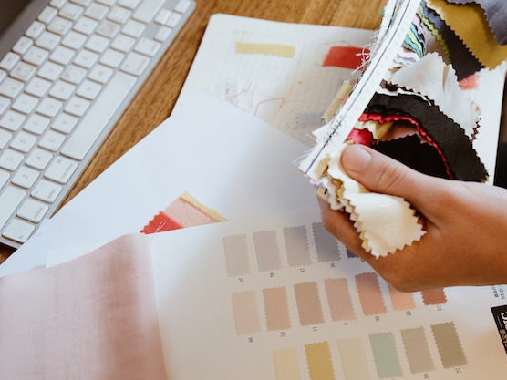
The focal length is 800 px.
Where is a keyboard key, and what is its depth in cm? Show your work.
Location: (97, 117)
Endpoints: (68, 157), (128, 76)
Span in the image = sqrt((128 - 68)^2 + (157 - 76)^2) = 101 px
Physical span ≈ 7.9 cm
Distance from the camera = focal length * physical span / span in the image = 800 * 7.9 / 101 = 62.6 cm
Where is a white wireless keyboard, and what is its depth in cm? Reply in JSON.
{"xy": [36, 104], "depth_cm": 63.1}
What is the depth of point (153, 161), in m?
0.621
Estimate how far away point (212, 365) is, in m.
0.536
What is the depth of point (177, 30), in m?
0.683
